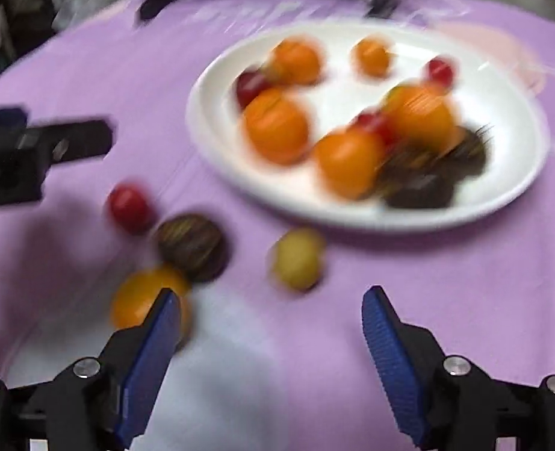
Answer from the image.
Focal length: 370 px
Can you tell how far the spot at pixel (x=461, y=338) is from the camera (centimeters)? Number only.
16
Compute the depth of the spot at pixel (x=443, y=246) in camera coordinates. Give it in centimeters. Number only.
19
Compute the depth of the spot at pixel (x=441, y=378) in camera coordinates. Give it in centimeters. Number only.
7
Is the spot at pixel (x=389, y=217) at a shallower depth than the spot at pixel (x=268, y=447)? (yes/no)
no
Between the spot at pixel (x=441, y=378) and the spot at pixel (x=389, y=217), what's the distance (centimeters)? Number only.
10
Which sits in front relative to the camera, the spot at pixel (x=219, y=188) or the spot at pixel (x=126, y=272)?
spot at pixel (x=126, y=272)
